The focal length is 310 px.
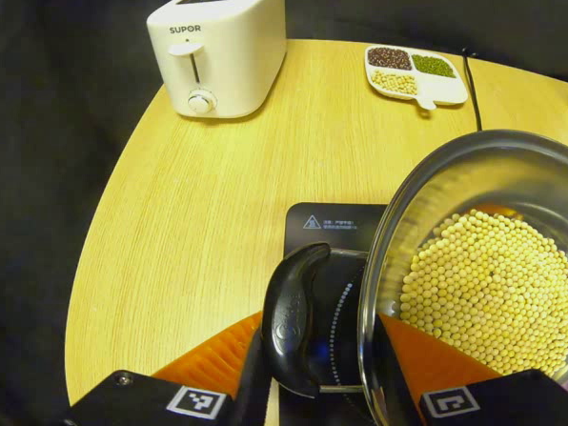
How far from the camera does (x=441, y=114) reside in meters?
0.350

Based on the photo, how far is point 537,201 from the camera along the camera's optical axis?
17.7 centimetres

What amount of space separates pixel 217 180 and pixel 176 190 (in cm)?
4.6

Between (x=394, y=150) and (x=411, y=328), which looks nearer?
(x=411, y=328)

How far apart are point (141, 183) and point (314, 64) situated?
0.322m

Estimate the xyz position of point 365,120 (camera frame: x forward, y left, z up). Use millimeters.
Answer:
(347, -98, 128)

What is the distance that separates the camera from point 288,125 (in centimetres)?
34.9

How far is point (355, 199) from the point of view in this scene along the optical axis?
11.46 inches

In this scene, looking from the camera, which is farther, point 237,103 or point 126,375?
point 237,103

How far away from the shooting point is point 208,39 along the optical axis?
0.815 ft

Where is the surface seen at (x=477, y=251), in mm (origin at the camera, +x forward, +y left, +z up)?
(180, -133, -34)

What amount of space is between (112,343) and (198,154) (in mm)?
245

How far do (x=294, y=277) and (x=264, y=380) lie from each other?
0.051 metres

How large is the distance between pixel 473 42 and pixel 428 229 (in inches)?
20.91

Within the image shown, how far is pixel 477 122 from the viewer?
0.340 metres

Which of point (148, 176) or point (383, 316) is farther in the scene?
point (148, 176)

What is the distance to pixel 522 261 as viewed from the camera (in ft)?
0.566

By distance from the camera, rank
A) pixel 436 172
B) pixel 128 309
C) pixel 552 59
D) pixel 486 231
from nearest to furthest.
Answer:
1. pixel 436 172
2. pixel 486 231
3. pixel 128 309
4. pixel 552 59

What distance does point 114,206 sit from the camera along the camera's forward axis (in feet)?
0.987

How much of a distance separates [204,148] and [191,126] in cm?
5.0

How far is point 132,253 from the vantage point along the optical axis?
0.272 meters

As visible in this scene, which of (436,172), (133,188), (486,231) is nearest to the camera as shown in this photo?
(436,172)

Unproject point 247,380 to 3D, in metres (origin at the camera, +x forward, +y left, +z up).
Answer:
(0.088, 0.014, -0.064)
